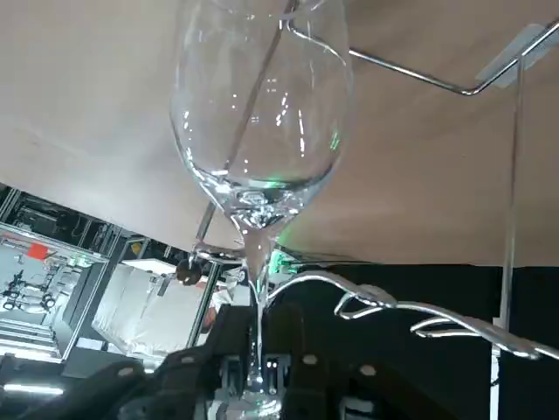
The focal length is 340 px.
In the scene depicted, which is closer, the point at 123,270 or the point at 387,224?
the point at 387,224

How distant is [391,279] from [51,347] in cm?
517.5

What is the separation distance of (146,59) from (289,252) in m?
0.806

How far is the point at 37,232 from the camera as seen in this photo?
4313 millimetres

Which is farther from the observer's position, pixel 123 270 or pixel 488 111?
pixel 123 270

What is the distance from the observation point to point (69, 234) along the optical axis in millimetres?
4391

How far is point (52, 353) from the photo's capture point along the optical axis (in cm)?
447.9

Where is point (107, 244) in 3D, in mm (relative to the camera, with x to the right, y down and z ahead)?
(-2292, 407, 4418)

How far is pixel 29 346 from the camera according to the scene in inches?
175.58

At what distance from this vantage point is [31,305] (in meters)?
4.667

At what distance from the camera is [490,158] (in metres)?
0.428

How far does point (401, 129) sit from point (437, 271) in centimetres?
84.5

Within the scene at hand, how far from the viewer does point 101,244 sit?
4.401 metres

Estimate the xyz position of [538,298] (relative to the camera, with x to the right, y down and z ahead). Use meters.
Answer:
(0.853, 0.283, 1.114)

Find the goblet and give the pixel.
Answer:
[258, 115]

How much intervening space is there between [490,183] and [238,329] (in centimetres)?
48.0

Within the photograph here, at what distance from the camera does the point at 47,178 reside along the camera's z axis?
105.6cm

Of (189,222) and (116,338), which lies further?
(116,338)
